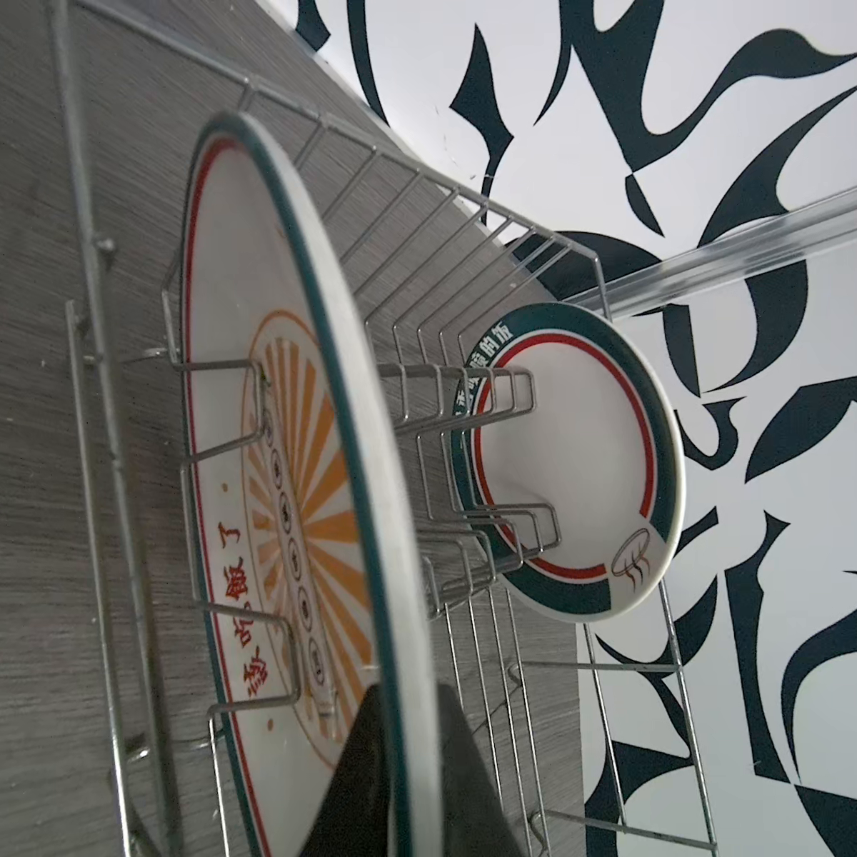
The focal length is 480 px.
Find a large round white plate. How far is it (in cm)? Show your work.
Position in the image: (588, 453)
Edges: (494, 324), (646, 595)
Size in the image = sqrt((646 - 494)^2 + (595 - 324)^2) = 311 px
Physical size: about 17.4 cm
Depth = focal length * physical size / size in the image = 480 * 17.4 / 311 = 26.9 cm
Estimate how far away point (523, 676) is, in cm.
38.4
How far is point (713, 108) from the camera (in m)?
0.395
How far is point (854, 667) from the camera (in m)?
0.395
